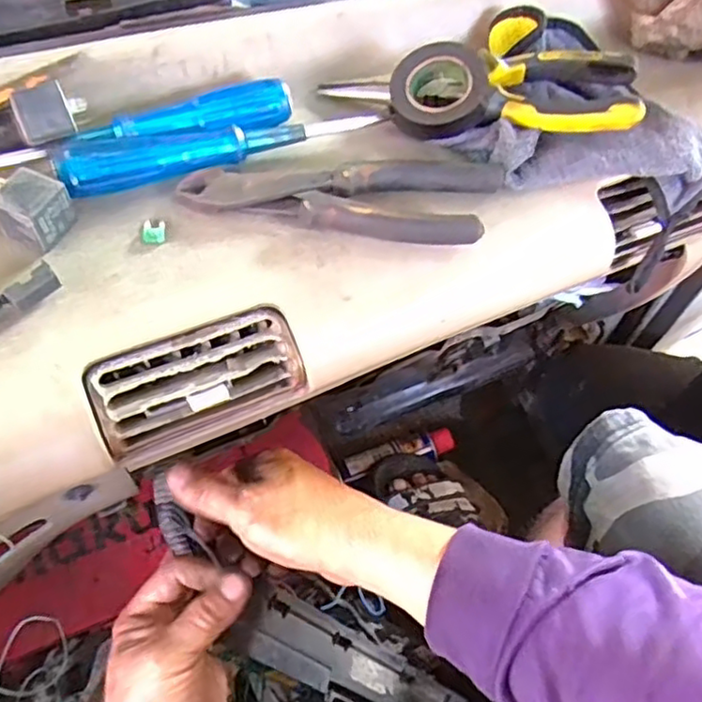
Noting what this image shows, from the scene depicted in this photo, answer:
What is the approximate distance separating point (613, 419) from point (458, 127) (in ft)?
0.70

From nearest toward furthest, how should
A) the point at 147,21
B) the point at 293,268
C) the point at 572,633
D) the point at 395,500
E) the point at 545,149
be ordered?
the point at 572,633, the point at 293,268, the point at 545,149, the point at 147,21, the point at 395,500

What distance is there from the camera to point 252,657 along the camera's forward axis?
44.1 cm

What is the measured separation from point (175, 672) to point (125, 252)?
0.767 feet

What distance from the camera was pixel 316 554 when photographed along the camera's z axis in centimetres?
37.3

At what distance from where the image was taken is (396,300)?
36.6cm

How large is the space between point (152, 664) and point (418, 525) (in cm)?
16.8

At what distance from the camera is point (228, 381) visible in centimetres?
34.3

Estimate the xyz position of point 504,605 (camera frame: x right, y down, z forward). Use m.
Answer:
(0.079, 0.131, 0.338)

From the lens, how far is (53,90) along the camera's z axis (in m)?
0.35

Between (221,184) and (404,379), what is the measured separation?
15.69 inches

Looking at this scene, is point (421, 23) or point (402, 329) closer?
point (402, 329)

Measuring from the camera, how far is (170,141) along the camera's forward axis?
14.39 inches

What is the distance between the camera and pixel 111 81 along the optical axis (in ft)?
1.27

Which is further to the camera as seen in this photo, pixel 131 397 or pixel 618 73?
pixel 618 73

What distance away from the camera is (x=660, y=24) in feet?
1.45

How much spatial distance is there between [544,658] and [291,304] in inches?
8.54

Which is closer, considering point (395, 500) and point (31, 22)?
point (31, 22)

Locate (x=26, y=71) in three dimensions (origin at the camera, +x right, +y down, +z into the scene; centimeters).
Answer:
(-18.7, -16.1, 37.7)

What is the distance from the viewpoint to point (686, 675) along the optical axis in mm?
283

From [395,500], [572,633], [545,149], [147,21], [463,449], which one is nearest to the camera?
[572,633]

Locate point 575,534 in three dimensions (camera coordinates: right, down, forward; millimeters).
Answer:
(150, 122, 435)

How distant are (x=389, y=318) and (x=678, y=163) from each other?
20.6 centimetres
